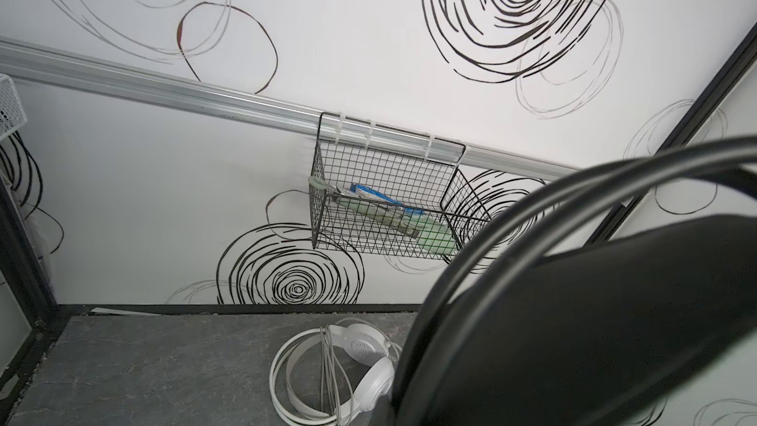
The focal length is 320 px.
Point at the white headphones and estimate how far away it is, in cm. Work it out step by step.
Position in the image: (363, 342)
Edges: (322, 327), (350, 421)
Apparent size = sqrt((350 - 322)**2 + (421 - 327)**2) = 98 px
Physical size ~ 17.6 cm
Depth = focal length * physical size / apparent size = 320 * 17.6 / 98 = 57.5 cm
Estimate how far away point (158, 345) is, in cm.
57.1
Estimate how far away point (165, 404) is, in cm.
50.8
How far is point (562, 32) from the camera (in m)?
0.53
